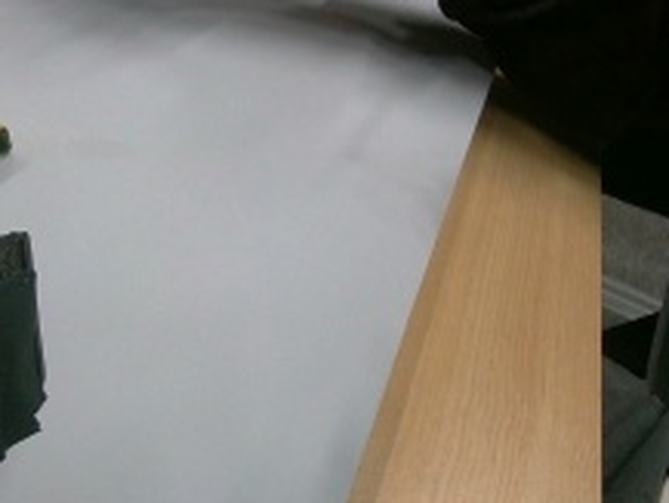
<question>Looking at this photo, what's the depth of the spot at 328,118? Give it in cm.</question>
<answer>30.4</answer>
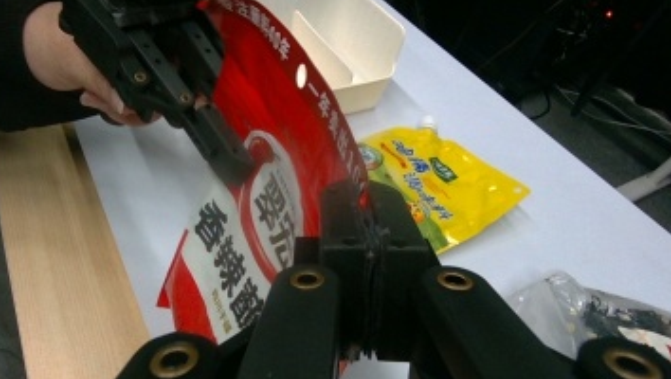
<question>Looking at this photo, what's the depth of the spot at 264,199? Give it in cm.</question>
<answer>17.4</answer>
